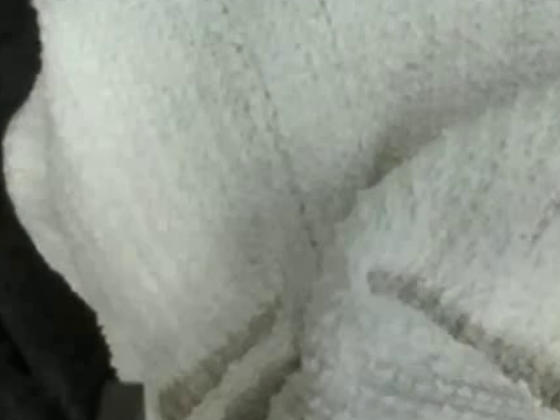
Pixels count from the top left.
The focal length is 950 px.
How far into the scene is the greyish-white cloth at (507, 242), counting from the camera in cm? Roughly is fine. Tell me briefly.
Its depth is about 19 centimeters.

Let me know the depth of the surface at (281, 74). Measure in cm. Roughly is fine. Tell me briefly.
Maybe 18 centimeters.

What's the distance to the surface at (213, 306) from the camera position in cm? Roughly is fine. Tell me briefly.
Approximately 19 centimeters.

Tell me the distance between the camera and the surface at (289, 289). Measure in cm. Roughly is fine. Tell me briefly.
It's about 19 centimeters away.

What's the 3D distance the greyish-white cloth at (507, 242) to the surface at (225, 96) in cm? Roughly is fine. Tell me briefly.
Somewhere around 6 centimeters.

